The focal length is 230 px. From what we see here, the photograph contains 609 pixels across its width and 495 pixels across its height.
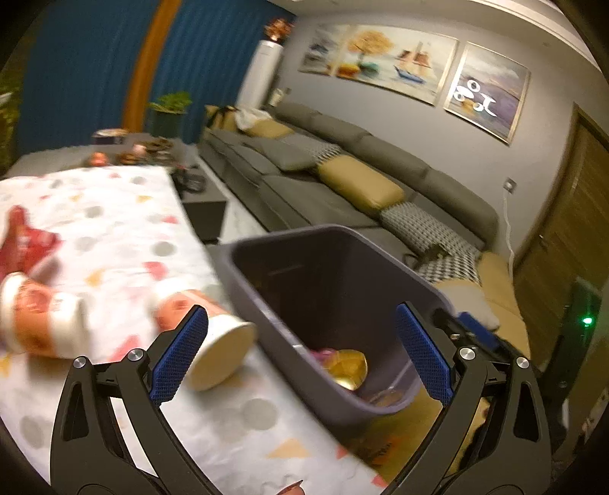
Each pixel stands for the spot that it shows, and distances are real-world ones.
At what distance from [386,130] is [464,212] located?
1.01 m

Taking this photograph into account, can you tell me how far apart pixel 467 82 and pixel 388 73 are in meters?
0.77

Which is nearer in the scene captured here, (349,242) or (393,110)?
(349,242)

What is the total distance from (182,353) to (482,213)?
168.8 centimetres

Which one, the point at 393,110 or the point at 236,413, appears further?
the point at 393,110

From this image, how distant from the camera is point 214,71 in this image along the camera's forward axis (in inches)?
90.84

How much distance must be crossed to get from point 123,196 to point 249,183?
4.401 feet

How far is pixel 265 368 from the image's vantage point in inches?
7.50

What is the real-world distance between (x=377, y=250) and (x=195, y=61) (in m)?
3.24

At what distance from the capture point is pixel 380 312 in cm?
34.2

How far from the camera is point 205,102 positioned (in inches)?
99.66

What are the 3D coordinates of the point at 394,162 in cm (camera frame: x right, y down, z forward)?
(69.8, -60.4, 159.4)

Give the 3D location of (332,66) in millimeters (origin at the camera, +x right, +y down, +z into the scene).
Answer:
(348, -1987, 2061)

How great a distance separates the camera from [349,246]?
1.217ft

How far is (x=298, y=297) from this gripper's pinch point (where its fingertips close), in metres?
0.25

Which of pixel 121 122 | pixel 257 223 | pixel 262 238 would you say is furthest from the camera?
pixel 121 122

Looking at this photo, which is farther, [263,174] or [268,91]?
[268,91]

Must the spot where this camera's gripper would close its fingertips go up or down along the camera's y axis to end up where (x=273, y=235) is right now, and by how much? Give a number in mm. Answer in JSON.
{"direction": "up", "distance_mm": 43}

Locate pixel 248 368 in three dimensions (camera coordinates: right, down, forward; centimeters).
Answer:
(-4.9, 11.4, 18.5)

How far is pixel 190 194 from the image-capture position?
2.879 feet

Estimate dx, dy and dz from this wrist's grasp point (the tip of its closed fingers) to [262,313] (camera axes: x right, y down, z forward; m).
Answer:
(-0.031, 0.021, 0.044)

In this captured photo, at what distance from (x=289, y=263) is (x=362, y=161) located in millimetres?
1726

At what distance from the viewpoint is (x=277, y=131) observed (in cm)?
212.5

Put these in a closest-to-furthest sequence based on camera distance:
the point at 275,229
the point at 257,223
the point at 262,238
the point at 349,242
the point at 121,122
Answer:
the point at 262,238
the point at 349,242
the point at 275,229
the point at 257,223
the point at 121,122

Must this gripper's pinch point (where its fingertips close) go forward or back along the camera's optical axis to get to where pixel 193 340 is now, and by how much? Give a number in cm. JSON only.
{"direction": "back", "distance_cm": 4.1}

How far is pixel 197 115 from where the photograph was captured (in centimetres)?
258.4

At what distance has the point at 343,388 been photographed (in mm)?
130
